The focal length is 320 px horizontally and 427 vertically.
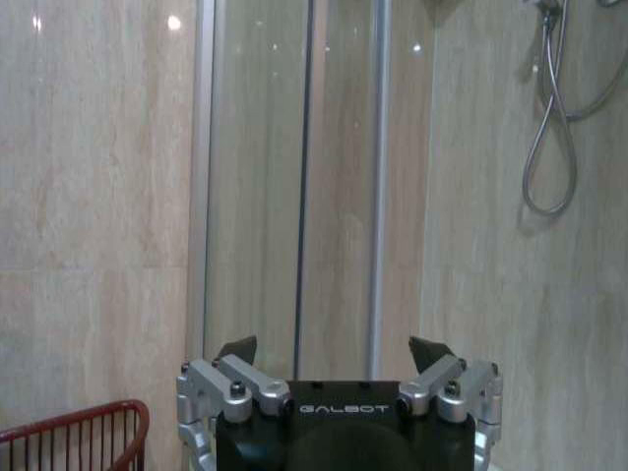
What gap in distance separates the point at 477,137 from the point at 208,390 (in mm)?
1120

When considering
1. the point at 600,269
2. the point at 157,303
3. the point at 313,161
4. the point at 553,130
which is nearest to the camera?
the point at 313,161

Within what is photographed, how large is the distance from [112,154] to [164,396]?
0.395 m

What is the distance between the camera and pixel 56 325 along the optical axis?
589 millimetres

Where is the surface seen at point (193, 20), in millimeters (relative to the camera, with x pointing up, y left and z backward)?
(351, 261, -702)

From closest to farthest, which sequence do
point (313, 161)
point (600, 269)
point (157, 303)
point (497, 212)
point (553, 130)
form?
point (313, 161)
point (157, 303)
point (600, 269)
point (553, 130)
point (497, 212)

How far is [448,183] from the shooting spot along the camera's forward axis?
111.8 cm

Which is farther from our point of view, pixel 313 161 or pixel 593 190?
pixel 593 190

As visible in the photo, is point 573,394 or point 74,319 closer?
point 74,319

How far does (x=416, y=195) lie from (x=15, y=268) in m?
1.091

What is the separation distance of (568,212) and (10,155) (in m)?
1.235

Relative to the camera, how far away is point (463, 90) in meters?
1.100

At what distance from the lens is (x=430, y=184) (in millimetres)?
1173

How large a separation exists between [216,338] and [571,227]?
0.929 metres

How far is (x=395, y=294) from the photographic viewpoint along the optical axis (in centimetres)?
108.9

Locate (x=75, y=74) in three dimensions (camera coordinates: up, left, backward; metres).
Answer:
(0.220, 0.433, -0.588)

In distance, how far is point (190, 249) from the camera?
0.698m

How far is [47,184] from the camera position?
1.881 ft

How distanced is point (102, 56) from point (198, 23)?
0.196 m

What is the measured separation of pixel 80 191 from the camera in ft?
1.970

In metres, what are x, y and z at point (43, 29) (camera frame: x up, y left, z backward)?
(0.266, 0.466, -0.563)

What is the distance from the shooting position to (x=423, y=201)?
1186 mm

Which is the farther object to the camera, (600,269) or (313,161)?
(600,269)
